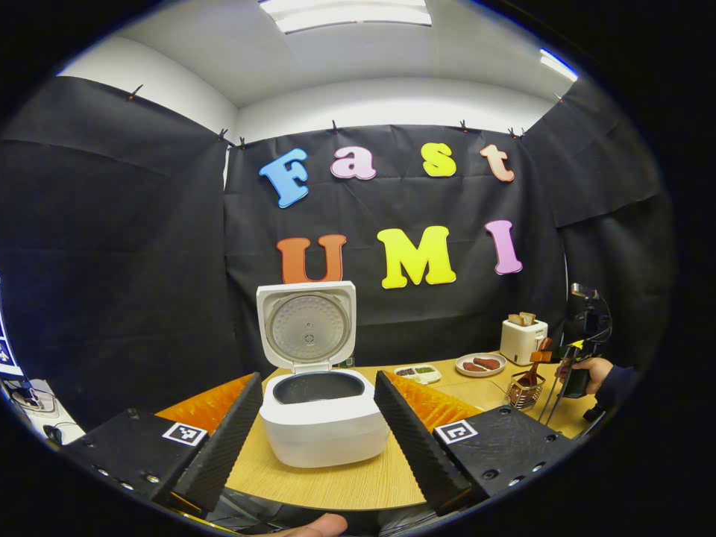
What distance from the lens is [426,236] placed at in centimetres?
105.6

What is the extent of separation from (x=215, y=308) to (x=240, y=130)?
179.2cm

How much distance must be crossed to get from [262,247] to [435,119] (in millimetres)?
1415

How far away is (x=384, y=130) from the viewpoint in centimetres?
109.5

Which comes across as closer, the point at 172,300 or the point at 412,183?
the point at 172,300

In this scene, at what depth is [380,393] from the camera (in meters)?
0.136

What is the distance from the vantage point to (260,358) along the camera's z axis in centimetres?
98.4

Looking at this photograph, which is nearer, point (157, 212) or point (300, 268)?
point (157, 212)

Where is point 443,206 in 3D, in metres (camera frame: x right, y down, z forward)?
(0.423, -0.335, 1.071)

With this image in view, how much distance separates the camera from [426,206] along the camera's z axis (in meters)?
1.073

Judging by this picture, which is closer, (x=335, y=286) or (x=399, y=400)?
(x=399, y=400)

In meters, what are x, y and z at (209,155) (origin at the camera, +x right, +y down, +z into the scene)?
(-0.703, -0.646, 0.876)

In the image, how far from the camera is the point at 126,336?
45.3cm

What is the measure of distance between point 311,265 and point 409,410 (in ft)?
3.229

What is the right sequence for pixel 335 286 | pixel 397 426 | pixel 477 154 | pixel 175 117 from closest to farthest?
pixel 397 426 < pixel 335 286 < pixel 175 117 < pixel 477 154

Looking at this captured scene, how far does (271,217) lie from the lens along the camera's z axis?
3.476ft

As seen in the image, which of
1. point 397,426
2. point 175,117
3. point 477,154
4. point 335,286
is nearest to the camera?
point 397,426

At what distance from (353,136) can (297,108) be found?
3.273 feet

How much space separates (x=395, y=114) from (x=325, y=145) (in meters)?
0.757

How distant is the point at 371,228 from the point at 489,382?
0.858 metres

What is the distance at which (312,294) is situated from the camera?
20.04 inches

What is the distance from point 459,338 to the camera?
3.233ft

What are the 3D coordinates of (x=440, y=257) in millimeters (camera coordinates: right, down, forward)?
(379, -56, 1043)
